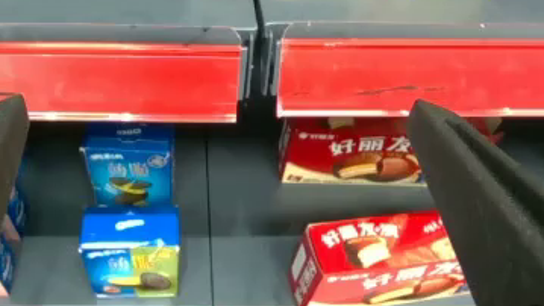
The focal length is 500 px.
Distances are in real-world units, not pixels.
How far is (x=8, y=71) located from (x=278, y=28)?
138 mm

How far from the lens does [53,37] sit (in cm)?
22.8

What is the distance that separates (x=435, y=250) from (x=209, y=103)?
1.218 feet

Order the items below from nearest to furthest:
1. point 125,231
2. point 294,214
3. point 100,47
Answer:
point 100,47
point 125,231
point 294,214

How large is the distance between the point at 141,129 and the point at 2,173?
0.47 metres

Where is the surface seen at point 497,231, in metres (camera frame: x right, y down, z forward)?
(0.040, 0.014, 0.097)

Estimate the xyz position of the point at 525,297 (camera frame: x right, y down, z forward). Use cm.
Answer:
(4.1, 2.4, 9.0)

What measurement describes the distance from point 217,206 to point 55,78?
441 millimetres

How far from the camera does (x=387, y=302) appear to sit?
0.60m

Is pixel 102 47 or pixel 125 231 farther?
pixel 125 231

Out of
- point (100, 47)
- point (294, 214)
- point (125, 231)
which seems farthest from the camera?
point (294, 214)

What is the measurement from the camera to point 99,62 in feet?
0.76

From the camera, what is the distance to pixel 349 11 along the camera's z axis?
260 mm

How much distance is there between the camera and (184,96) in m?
0.25

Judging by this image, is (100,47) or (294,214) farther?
(294,214)

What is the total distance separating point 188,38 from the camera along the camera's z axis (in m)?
0.24

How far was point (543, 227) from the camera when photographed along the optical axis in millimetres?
95

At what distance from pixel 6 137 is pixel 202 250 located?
1.765ft

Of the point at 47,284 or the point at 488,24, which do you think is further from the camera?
the point at 47,284

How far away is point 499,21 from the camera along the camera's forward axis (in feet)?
0.88

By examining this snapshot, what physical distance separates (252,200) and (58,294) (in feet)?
0.89

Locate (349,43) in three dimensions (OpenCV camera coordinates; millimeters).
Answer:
(37, -55, 252)

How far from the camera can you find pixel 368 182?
2.327 feet
